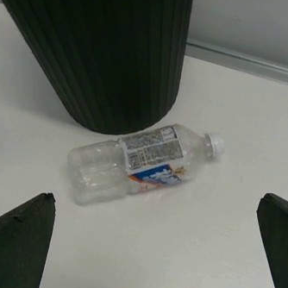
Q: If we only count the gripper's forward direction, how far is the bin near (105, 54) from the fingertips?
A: 0.209 metres
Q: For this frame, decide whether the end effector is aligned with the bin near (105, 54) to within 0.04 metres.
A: no
